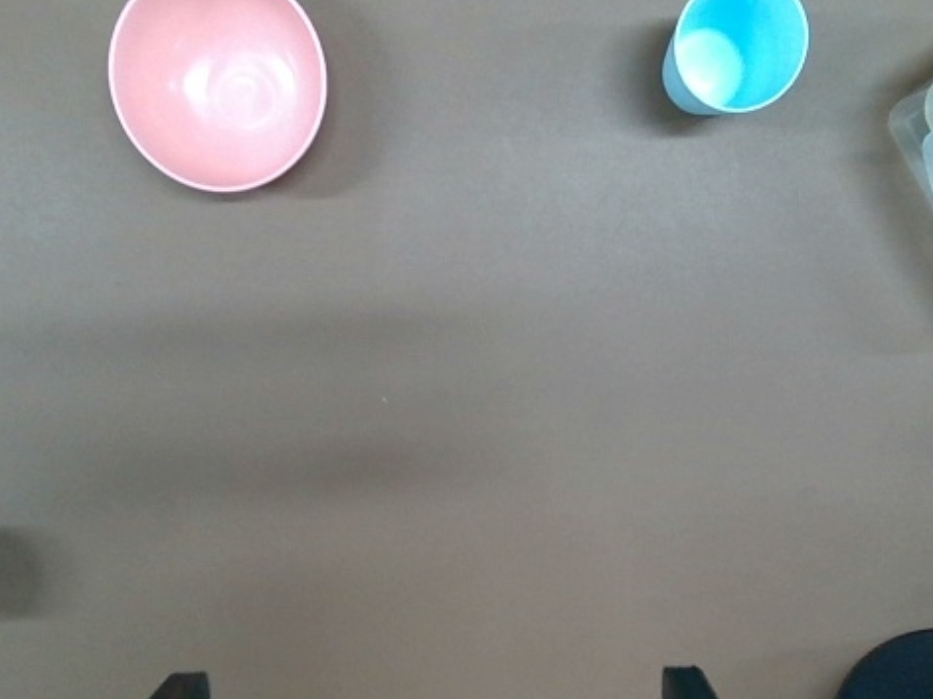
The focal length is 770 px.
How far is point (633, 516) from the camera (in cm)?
57.9
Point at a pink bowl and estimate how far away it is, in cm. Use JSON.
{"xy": [220, 76], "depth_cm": 50.0}
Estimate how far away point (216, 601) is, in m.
0.598
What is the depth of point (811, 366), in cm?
55.3
